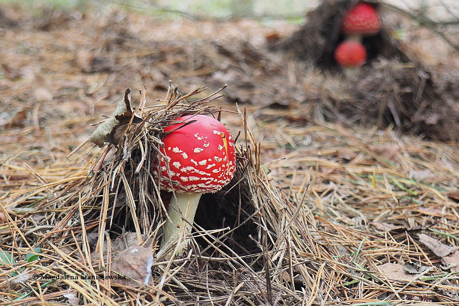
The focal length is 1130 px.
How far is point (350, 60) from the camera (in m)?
2.083
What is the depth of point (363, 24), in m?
2.082
